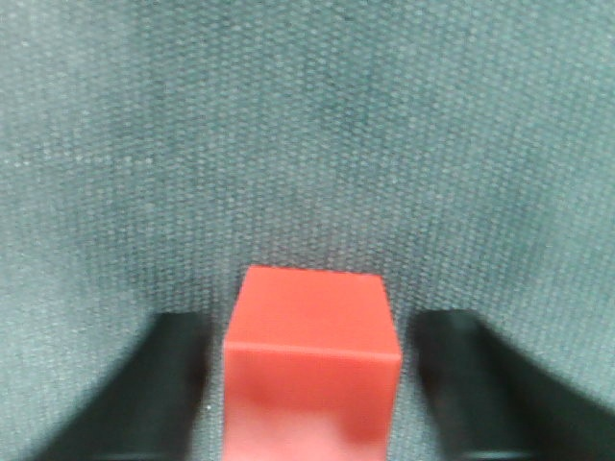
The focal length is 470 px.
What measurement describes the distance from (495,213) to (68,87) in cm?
9.6

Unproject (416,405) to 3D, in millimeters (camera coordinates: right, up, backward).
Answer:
(29, -50, -126)

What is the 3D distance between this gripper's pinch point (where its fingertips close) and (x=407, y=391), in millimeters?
31

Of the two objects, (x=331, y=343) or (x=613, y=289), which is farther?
(x=613, y=289)

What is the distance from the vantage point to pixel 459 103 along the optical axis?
0.099 m

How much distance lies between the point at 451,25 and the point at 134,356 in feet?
0.298

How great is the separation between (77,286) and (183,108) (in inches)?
2.08

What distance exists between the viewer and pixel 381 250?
0.112 m

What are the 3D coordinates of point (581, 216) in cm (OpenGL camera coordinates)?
(6.1, 0.0, -10.7)

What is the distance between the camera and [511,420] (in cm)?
7.7

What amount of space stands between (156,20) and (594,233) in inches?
4.13

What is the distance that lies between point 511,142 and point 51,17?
0.098 metres

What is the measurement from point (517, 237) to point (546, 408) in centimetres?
4.2

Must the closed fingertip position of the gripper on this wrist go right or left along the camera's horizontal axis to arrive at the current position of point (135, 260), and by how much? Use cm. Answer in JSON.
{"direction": "left", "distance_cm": 4.1}

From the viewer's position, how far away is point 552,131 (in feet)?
0.331

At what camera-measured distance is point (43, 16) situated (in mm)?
96

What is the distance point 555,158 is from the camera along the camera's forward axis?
10.3cm

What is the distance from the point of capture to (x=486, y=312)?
11.6cm

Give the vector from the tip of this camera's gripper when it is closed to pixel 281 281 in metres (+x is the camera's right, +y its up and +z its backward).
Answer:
(-0.006, 0.015, 0.012)

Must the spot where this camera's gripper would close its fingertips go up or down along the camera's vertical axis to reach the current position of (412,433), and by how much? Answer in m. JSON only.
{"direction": "down", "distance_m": 0.029}

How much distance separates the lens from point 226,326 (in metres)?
0.120

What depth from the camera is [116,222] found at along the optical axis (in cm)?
11.1

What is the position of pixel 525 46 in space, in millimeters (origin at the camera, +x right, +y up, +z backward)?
(43, 33, -95)
